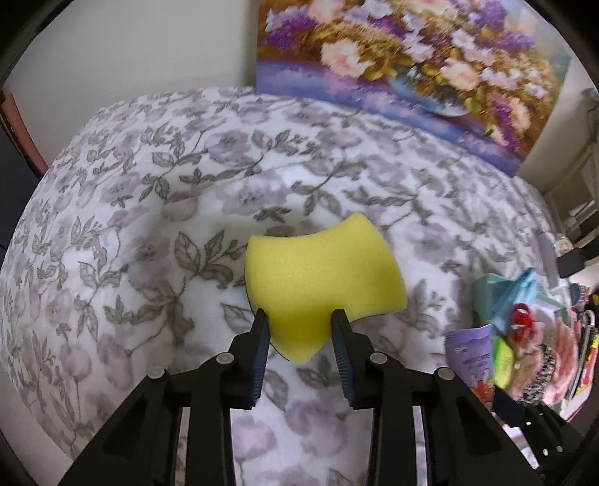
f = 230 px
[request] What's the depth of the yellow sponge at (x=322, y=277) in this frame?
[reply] The camera is 13.2 centimeters from the yellow sponge at (x=322, y=277).
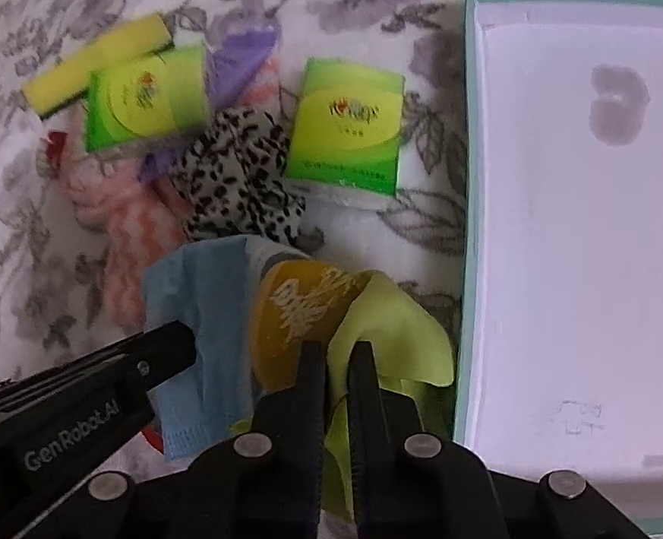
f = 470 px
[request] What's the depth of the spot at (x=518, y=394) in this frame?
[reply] The camera is 16.8 centimeters from the spot at (x=518, y=394).
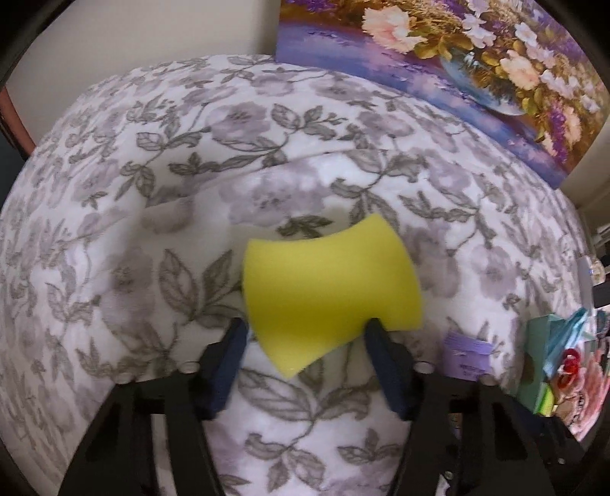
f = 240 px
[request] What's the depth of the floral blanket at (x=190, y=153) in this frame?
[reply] The camera is 17.6 centimeters from the floral blanket at (x=190, y=153).
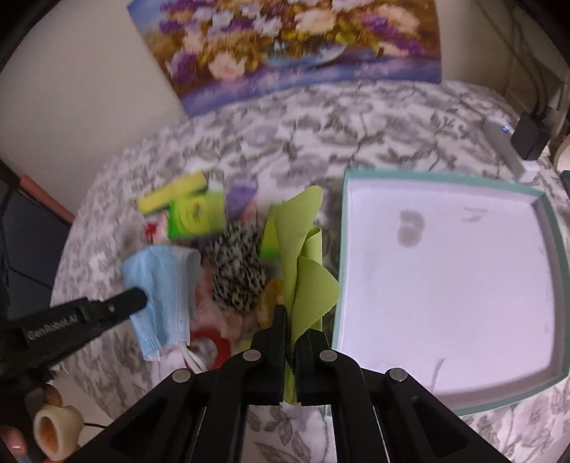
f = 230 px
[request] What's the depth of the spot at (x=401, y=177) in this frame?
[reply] The camera is 21.2 centimeters from the spot at (x=401, y=177).
